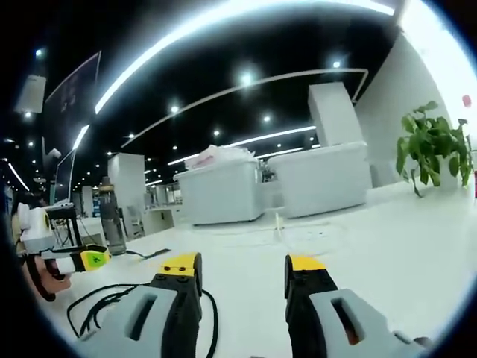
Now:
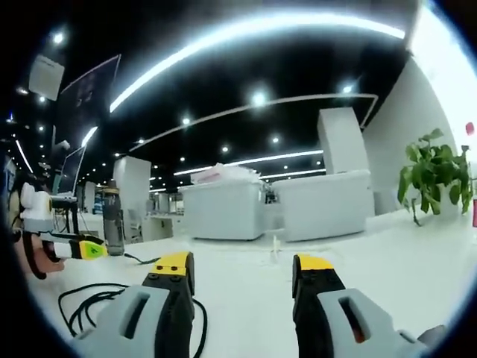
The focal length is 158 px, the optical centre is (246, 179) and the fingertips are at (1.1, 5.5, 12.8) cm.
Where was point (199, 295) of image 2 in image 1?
[206, 285]
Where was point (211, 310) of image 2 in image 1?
[220, 300]
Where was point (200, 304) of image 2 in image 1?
[209, 294]
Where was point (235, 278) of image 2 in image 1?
[240, 262]
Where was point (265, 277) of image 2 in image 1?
[271, 256]
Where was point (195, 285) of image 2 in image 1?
[202, 281]
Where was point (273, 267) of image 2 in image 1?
[277, 246]
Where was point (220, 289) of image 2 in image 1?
[227, 276]
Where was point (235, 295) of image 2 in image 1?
[242, 280]
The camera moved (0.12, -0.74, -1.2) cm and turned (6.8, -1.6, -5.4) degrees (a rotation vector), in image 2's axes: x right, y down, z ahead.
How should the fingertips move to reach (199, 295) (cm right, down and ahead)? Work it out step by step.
Match in image 1: (206, 285)
Lens distortion: too large to triangulate
Estimated depth ~ 20.9 cm
Right of the camera ~ -8.2 cm
Down from the camera ~ 20.0 cm
Offset = (right, down, depth) - fingertips = (-8.2, 20.0, 20.9) - (1.1, 5.5, 12.8) = (-9.3, 14.5, 8.1) cm
Between the fingers? no
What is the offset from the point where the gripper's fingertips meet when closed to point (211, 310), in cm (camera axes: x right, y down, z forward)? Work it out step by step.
Match in image 1: (220, 300)
Lens distortion: too large to triangulate
Estimated depth ~ 16.6 cm
Right of the camera ~ -5.2 cm
Down from the camera ~ 19.1 cm
Offset = (right, down, depth) - fingertips = (-5.2, 19.1, 16.6) - (1.1, 5.5, 12.8) = (-6.3, 13.6, 3.8) cm
Between the fingers? no
